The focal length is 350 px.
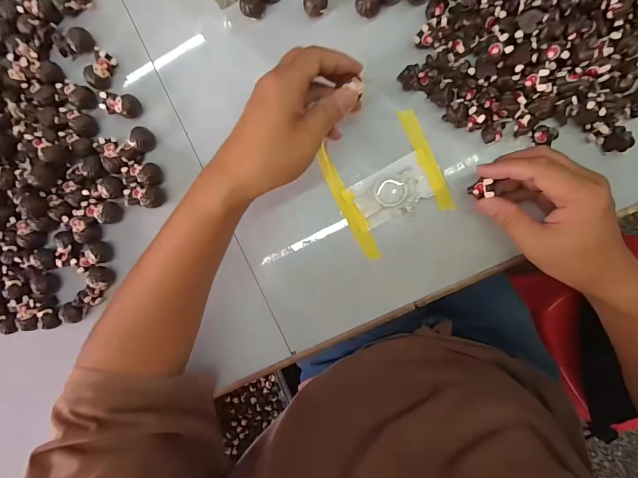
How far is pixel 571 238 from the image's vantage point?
0.926 ft

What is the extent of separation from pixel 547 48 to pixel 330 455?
16.26 inches

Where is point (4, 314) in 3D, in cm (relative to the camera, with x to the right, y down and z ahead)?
(-36.0, 8.7, 39.9)

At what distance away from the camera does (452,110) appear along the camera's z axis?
0.335 metres

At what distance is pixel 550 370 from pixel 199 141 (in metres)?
0.525

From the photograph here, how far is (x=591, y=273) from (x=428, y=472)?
0.211m

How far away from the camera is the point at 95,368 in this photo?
275mm

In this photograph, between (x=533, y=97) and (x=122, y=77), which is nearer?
(x=533, y=97)

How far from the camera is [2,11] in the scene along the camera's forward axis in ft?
1.262

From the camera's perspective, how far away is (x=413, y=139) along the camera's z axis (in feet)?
1.160

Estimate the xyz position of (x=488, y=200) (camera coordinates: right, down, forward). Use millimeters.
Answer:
(154, -35, 315)

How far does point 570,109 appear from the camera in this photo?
327mm

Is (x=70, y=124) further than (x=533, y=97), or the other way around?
(x=70, y=124)

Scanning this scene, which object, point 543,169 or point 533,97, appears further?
point 533,97

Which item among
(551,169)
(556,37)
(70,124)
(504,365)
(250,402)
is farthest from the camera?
(250,402)

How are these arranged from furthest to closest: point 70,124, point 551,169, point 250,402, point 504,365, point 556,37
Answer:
point 250,402 → point 504,365 → point 70,124 → point 556,37 → point 551,169

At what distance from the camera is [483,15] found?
0.325 meters

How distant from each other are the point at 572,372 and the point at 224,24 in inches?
29.72

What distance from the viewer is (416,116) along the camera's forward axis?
0.352 metres

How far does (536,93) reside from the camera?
313mm

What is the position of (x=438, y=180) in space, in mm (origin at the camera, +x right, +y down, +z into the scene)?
(121, -59, 352)

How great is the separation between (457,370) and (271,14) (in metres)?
0.447

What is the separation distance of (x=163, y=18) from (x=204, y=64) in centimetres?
7.2
